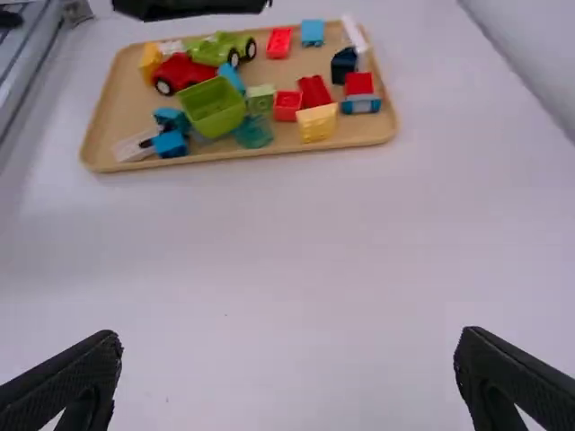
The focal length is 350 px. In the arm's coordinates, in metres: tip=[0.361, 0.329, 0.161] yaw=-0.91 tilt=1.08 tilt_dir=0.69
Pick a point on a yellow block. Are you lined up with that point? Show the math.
Yellow block: pixel (316, 121)
Going straight down, the gripper lands at: (307, 426)
Offset right in the picture ≈ 0.021 m
Offset up in the picture ≈ 0.290 m
Picture right, in the arm's axes = (cos(yaw), sin(yaw)) = (cos(-0.91), sin(-0.91)) = (0.614, -0.790)
Picture up, in the arm's axes = (-sin(yaw), cos(yaw)) = (0.790, 0.614)
Move = offset right × picture right + offset up × picture up = 0.021 × (0.614, -0.790) + 0.290 × (0.790, 0.614) = (0.242, 0.161) m
Goal = tip + move = (0.361, 0.329) + (0.242, 0.161) = (0.603, 0.490) m
Distance to move = √(0.242² + 0.161²) = 0.291 m
Lined up (within 0.02 m)? 0.291 ≥ 0.02, so no
